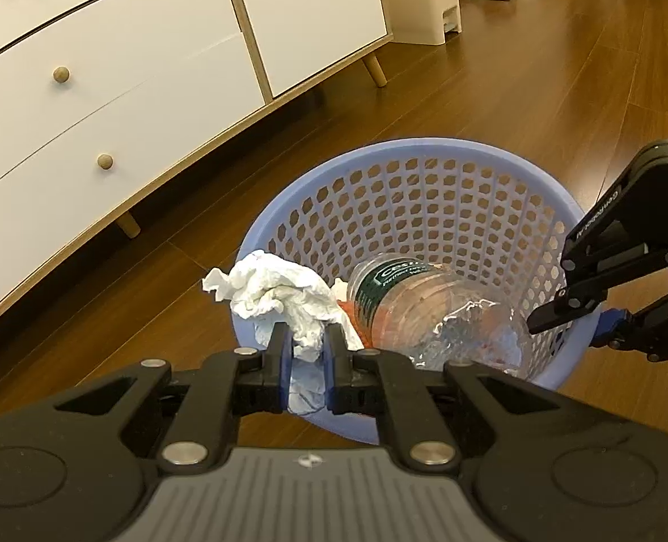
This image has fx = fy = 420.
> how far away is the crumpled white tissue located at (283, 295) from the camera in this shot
0.155 m.
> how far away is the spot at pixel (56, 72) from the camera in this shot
0.415 m.
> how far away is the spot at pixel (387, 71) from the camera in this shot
1.032 m.
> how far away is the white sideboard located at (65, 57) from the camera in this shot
0.418 m.
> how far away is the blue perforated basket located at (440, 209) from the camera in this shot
0.364 m.
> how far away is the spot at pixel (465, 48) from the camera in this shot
1.060 m.
